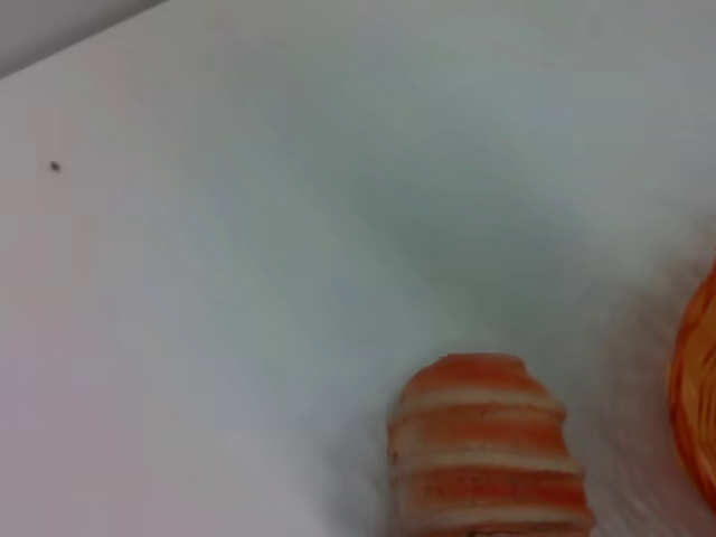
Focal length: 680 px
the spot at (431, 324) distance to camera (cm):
30.1
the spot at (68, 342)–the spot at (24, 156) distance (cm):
9.9
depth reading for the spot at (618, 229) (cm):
33.7
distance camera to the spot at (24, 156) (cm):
31.8
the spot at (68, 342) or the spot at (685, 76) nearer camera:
spot at (68, 342)
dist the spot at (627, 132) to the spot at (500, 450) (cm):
22.3
